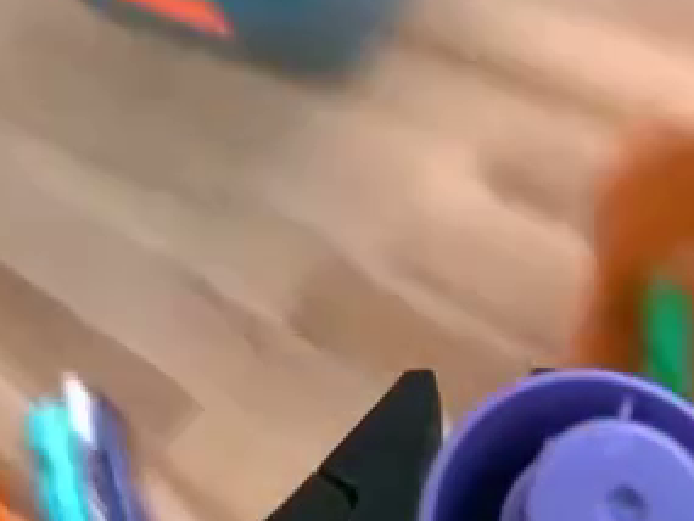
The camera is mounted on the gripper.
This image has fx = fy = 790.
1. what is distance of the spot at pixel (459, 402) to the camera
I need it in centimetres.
30.6 centimetres.
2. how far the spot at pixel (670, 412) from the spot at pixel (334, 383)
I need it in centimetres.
26.5 centimetres.
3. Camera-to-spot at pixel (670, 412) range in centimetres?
6.7 centimetres.
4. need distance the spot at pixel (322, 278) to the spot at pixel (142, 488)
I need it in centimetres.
11.8 centimetres.
